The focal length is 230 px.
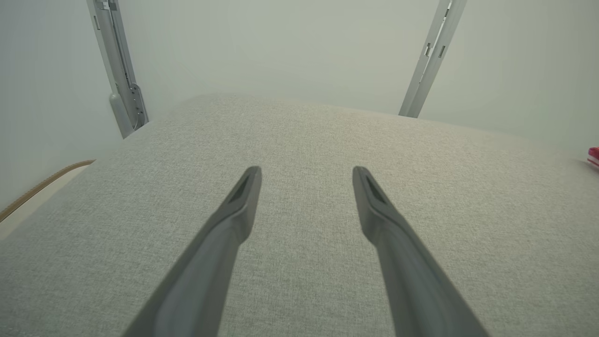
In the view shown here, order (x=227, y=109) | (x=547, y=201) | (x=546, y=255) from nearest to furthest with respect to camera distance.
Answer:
(x=546, y=255), (x=547, y=201), (x=227, y=109)

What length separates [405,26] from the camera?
674 millimetres

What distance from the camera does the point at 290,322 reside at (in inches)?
6.75

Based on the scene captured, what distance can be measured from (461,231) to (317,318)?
0.179 metres

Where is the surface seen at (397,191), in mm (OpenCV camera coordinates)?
(120, 37, 277)

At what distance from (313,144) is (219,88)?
0.609 m

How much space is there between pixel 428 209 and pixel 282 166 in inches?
7.09

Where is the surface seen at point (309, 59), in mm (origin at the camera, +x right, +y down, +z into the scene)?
(35, -332, 743)

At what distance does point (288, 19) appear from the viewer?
0.685 meters

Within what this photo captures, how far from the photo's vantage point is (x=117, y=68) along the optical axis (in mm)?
723

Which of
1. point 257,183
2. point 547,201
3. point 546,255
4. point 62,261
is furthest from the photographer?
point 547,201

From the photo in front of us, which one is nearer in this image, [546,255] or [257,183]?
[257,183]

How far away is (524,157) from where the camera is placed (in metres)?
0.399

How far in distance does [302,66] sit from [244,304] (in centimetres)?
72.2

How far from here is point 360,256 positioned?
21.0cm

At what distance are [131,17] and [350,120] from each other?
789mm

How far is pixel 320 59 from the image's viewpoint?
740 mm

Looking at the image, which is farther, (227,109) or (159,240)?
(227,109)

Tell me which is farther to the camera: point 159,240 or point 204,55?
point 204,55

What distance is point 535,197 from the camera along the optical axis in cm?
29.9

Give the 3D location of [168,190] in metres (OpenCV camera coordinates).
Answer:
(-0.143, 0.032, 0.248)

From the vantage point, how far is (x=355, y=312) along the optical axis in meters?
0.179

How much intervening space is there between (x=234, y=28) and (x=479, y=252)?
0.801 meters
